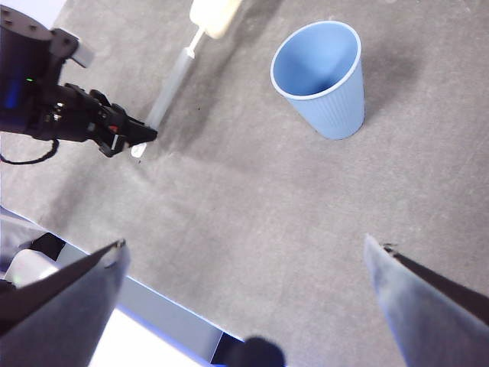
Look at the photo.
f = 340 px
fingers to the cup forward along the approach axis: 10.6 in.
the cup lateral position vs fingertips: Right 2.8 in.
